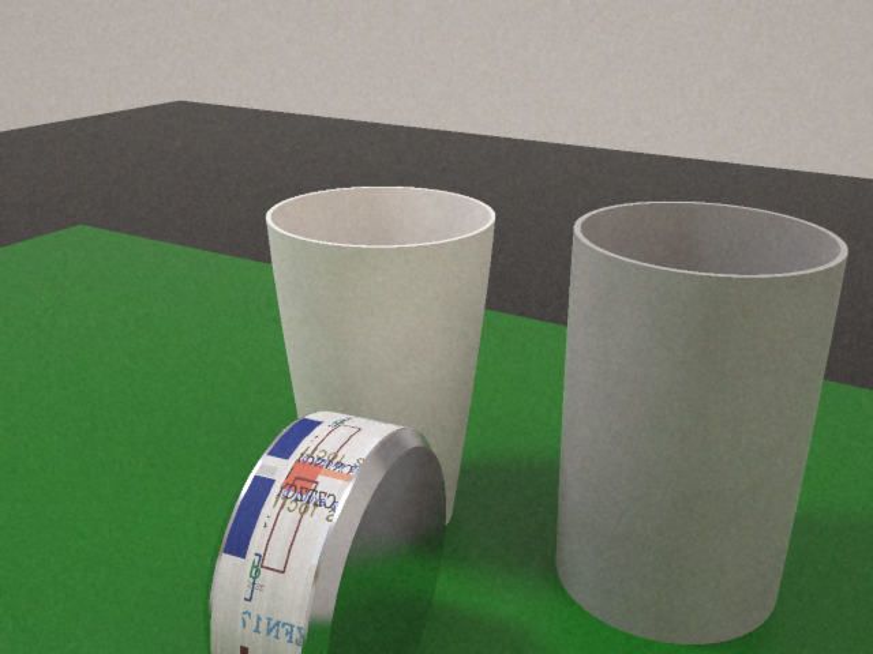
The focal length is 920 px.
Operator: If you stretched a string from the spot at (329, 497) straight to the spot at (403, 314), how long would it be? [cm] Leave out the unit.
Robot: 8.4
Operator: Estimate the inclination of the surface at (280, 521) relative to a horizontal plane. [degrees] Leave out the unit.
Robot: 42
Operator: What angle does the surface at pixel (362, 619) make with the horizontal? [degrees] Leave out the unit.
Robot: 90
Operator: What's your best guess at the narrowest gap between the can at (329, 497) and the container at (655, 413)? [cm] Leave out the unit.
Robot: 4.4
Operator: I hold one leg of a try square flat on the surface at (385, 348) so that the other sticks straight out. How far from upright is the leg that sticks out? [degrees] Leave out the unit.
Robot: 84
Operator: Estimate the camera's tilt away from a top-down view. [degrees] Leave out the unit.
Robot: 68
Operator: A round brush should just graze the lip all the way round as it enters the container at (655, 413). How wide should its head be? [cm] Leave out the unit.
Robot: 7.6
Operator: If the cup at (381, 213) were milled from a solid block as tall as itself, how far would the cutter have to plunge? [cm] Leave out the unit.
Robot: 11.6
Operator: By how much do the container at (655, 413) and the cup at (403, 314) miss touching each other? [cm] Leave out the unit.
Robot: 2.9
